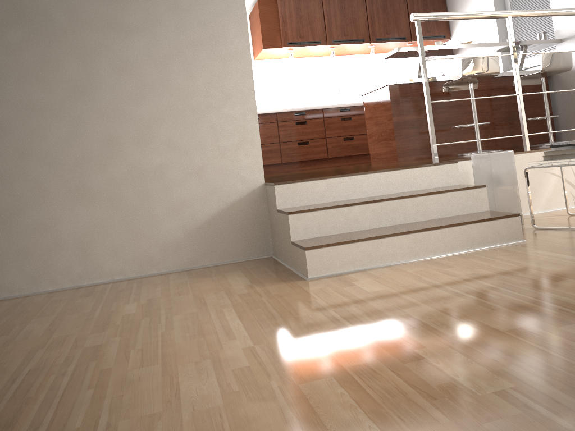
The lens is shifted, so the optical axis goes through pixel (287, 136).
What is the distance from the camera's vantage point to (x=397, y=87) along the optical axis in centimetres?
476

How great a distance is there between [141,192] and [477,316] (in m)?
1.97

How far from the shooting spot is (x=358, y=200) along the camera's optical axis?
2.81 meters

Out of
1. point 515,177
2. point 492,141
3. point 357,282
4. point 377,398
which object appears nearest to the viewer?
point 377,398

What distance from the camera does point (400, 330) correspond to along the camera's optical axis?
4.97 ft

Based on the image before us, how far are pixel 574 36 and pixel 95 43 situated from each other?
4516 millimetres

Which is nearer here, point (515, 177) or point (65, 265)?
point (65, 265)

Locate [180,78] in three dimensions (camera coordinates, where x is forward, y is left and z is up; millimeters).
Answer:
(2974, 647, 351)

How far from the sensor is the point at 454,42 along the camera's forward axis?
6853 mm

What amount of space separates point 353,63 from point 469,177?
4016mm

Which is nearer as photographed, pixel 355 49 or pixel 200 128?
pixel 200 128

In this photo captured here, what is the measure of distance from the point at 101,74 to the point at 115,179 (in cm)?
62

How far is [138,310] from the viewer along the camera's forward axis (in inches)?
82.5

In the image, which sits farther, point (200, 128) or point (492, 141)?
point (492, 141)

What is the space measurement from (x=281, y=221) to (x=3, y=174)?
1.54 metres

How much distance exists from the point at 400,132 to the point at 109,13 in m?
2.89

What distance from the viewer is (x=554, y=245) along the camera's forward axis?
244 cm

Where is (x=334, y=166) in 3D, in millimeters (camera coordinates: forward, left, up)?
(6343, -605, -381)

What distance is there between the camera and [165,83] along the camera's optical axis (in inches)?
116

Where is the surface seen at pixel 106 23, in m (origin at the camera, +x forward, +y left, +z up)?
(2.89, 1.07, 0.67)

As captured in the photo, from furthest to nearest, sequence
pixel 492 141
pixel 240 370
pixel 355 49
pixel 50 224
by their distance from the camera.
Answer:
pixel 355 49 > pixel 492 141 > pixel 50 224 > pixel 240 370

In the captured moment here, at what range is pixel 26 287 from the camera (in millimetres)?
2675

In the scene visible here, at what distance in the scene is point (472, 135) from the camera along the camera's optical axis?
4.92 meters
